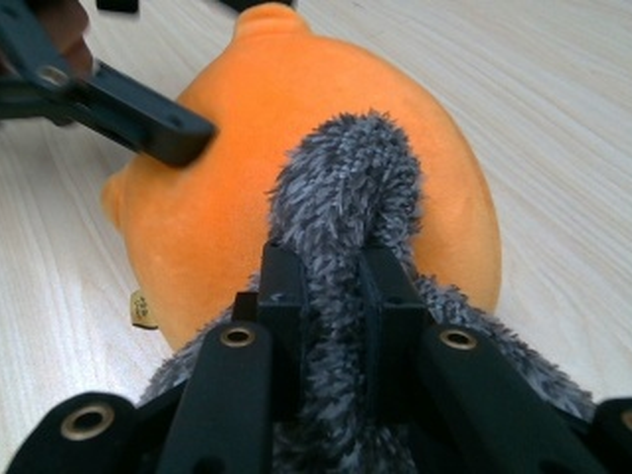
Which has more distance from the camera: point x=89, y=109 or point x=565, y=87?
Point x=565, y=87.

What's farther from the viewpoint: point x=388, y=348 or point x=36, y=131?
Point x=36, y=131.

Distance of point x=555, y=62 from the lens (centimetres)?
31.7 cm.

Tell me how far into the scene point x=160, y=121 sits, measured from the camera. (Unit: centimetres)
10.7 cm.

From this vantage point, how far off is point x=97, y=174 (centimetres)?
24.3 cm.

